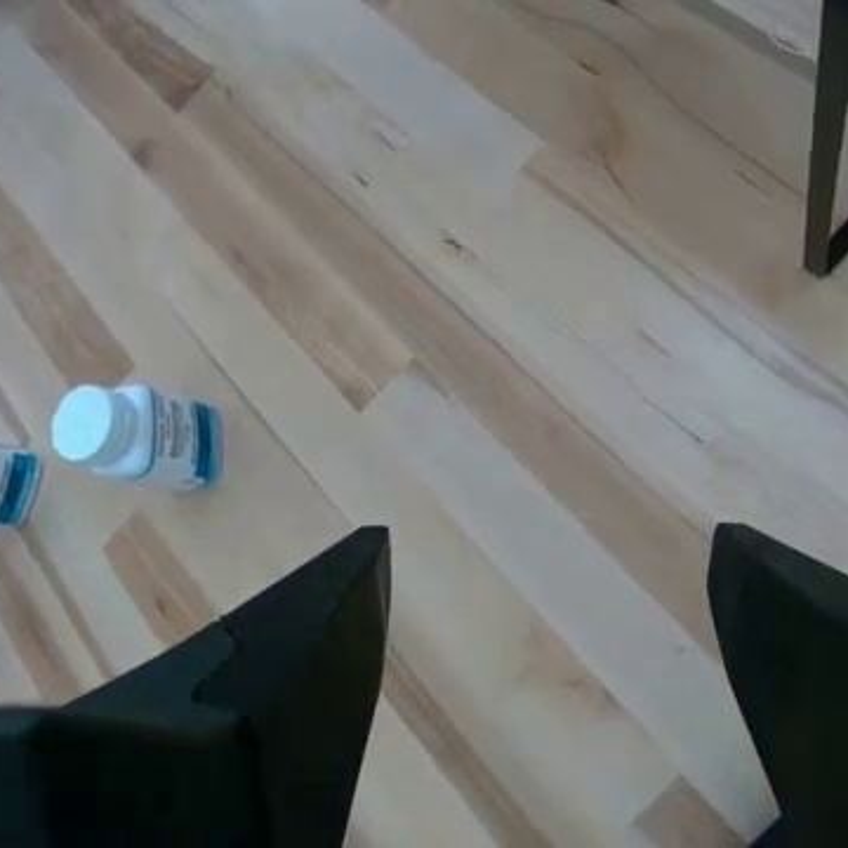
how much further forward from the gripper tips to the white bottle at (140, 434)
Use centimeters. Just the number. 26.7
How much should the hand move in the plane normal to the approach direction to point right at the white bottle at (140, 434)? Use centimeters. left 18.9, down 8.1
